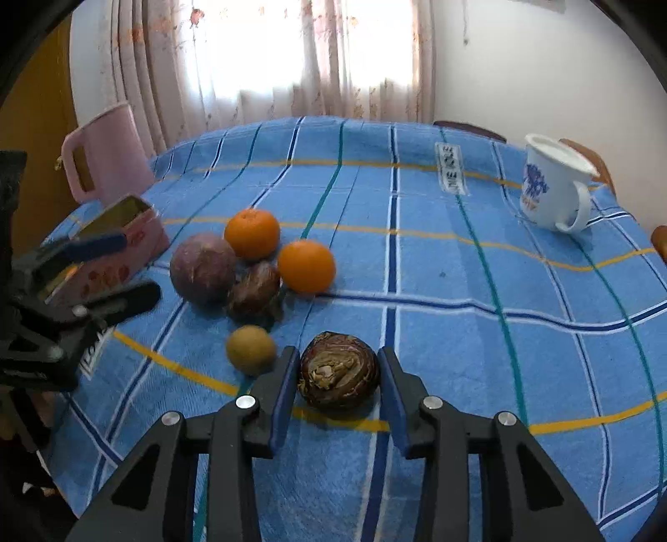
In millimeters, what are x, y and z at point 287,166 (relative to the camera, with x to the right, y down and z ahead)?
(-72, -178, 344)

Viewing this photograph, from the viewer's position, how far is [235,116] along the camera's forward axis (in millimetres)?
949

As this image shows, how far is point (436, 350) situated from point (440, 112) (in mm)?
2575

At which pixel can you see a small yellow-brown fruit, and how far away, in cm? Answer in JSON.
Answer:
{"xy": [250, 350], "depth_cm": 12.0}

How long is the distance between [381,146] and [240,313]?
0.976 feet

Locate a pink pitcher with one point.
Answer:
(109, 150)

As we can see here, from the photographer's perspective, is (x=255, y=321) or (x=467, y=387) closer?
(x=467, y=387)

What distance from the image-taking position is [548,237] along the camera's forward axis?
209mm

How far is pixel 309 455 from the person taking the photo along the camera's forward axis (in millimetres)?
99

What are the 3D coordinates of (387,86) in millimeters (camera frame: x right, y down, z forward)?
(384, -1504, 1454)

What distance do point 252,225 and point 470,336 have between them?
16.8 cm

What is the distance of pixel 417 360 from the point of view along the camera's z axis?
0.423ft

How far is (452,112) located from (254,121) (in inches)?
72.15

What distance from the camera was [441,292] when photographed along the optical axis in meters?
0.160

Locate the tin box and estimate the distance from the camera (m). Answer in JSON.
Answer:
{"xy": [137, 233], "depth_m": 0.192}

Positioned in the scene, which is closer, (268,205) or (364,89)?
(268,205)

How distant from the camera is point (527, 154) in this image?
202mm

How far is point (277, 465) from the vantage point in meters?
0.095

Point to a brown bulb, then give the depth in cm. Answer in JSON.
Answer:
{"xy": [339, 375], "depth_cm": 10.1}

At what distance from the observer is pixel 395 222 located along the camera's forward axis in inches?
8.84

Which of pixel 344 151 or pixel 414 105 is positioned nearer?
pixel 344 151
